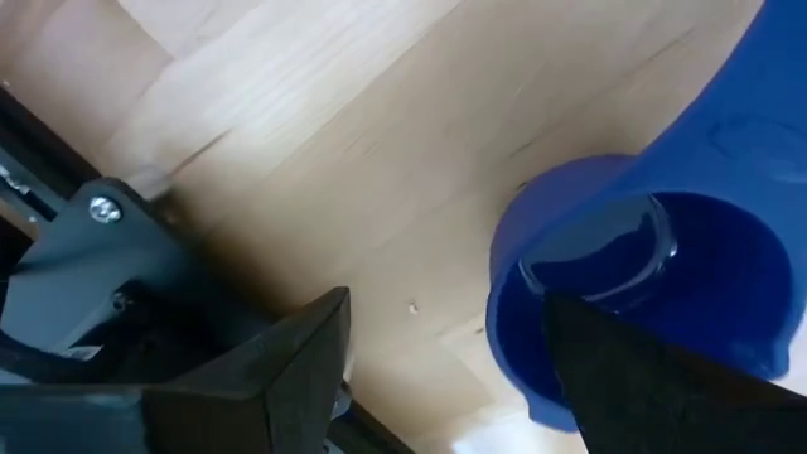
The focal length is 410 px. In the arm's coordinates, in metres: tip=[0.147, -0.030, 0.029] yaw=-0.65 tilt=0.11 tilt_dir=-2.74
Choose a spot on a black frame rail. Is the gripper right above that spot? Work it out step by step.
Black frame rail: pixel (38, 155)
Going straight down, the gripper lands at: (441, 231)
Gap right in the picture ≈ -0.140 m
Gap up in the picture ≈ 0.029 m
Picture right, in the arm's axes = (cos(yaw), sin(yaw)) = (cos(-0.65), sin(-0.65)) = (0.796, -0.605)
Picture up, in the arm's axes = (-sin(yaw), cos(yaw)) = (0.605, 0.796)
Move = gap right × picture right + gap up × picture up = -0.140 × (0.796, -0.605) + 0.029 × (0.605, 0.796) = (-0.094, 0.108) m
Goal = tip + move = (0.147, -0.030) + (-0.094, 0.108) = (0.053, 0.078) m
Length of the move = √((-0.094)² + 0.108²) = 0.143 m
Lined up (within 0.02 m)? 0.143 ≥ 0.02, so no
